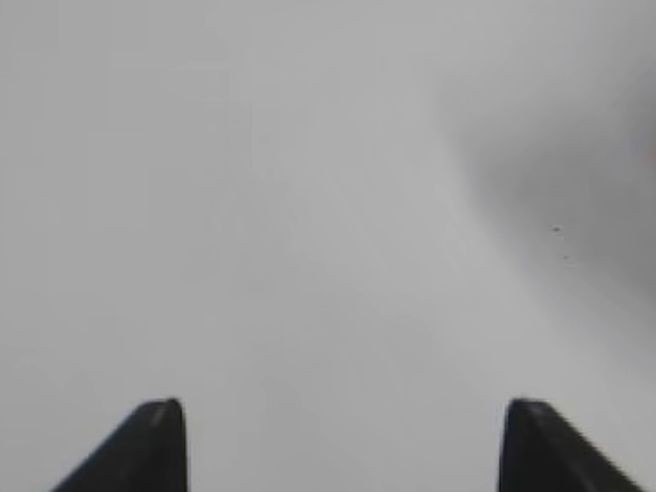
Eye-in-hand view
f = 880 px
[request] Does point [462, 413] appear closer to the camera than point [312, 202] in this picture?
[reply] Yes.
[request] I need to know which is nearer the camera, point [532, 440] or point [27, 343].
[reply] Point [532, 440].
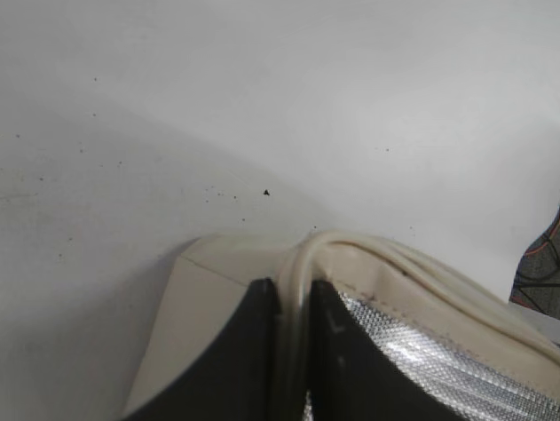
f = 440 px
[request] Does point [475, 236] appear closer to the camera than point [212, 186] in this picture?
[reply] No.
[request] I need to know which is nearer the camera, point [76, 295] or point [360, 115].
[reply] Point [76, 295].
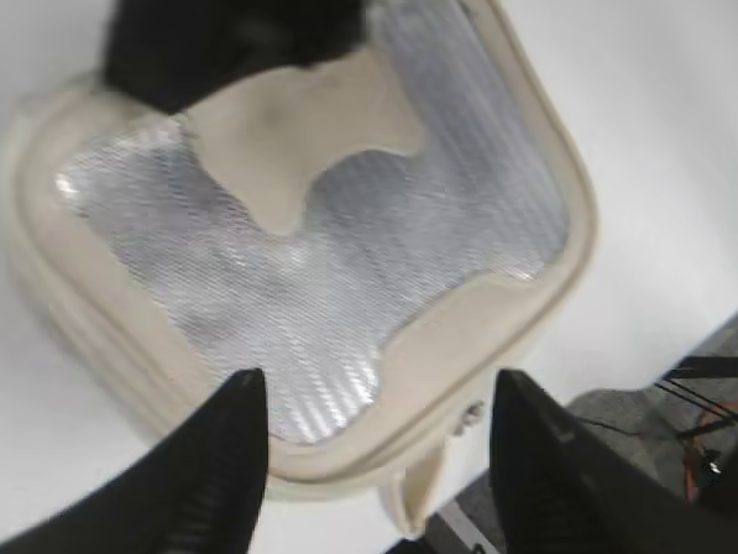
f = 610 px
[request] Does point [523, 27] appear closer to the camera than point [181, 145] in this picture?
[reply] No.
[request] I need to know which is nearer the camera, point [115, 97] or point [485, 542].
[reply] Point [115, 97].
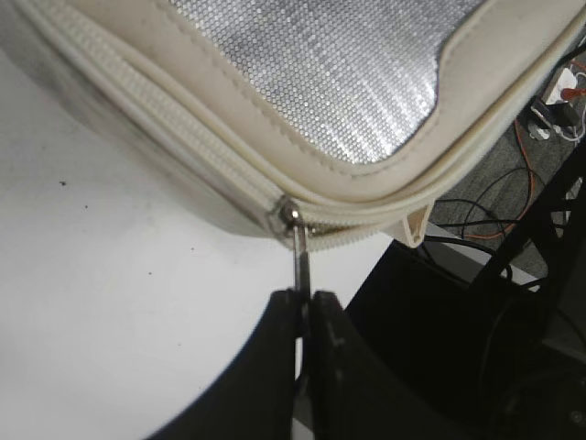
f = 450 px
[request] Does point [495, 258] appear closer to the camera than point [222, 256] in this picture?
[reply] No.
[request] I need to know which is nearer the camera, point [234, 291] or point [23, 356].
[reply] Point [23, 356].
